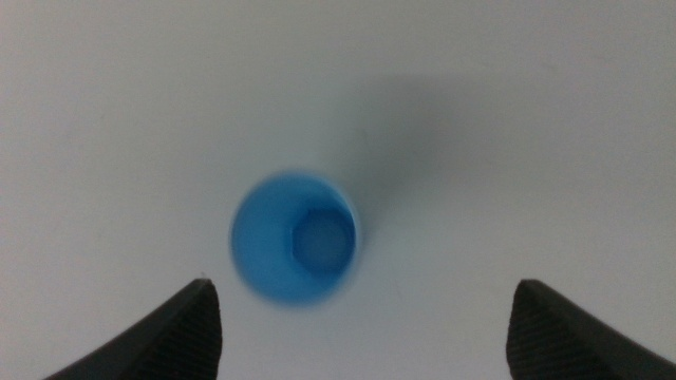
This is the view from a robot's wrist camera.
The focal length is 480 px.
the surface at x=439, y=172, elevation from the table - 0.0 centimeters
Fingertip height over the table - 19.3 centimeters
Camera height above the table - 31.5 centimeters
